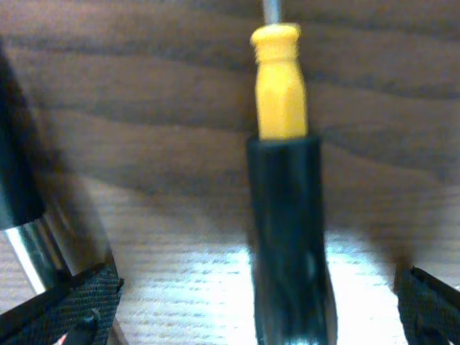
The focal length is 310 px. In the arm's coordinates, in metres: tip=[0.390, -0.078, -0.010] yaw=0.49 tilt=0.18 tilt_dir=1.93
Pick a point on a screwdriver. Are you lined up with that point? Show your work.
Screwdriver: at (296, 319)
Spot straight below the gripper: (256, 282)
Offset right in the image ~ 0.010 m
Offset up in the image ~ 0.002 m
Image right, in the arm's axes = (cos(yaw), sin(yaw)) = (cos(0.49), sin(0.49)) = (0.882, 0.471)
Image up, in the arm's axes = (-sin(yaw), cos(yaw)) = (-0.471, 0.882)
Move = offset right * image right + offset up * image up = 0.010 * (0.882, 0.471) + 0.002 * (-0.471, 0.882) = (0.008, 0.006) m
New position = tip + move = (0.390, -0.078) + (0.008, 0.006) = (0.398, -0.072) m
Distance to move = sqrt(0.008**2 + 0.006**2) = 0.010 m
Lined up (within 0.02 m)? 0.010 < 0.02, so yes
